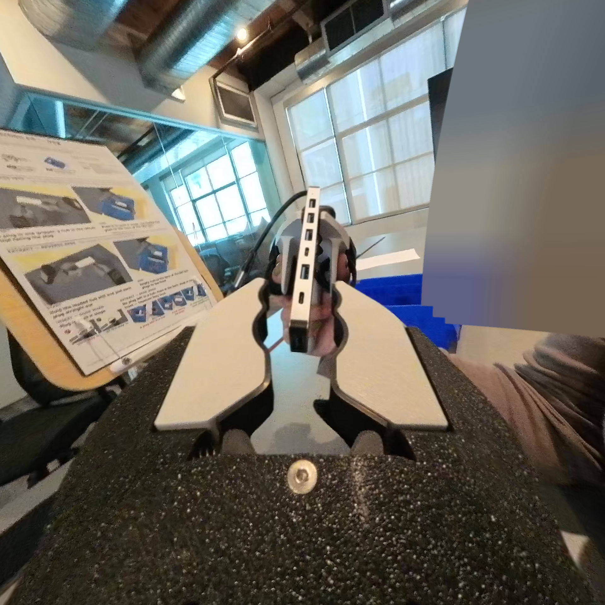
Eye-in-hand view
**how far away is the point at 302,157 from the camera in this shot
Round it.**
Close to 4.4m.

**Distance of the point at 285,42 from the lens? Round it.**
Roughly 3.4m.

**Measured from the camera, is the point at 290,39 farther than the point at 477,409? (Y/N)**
Y

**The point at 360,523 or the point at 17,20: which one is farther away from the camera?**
The point at 17,20, it's more distant.

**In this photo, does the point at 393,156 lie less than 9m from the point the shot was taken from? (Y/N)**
Y

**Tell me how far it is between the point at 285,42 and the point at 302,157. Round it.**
~1.4m

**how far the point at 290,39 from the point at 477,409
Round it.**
My estimate is 4.8m.

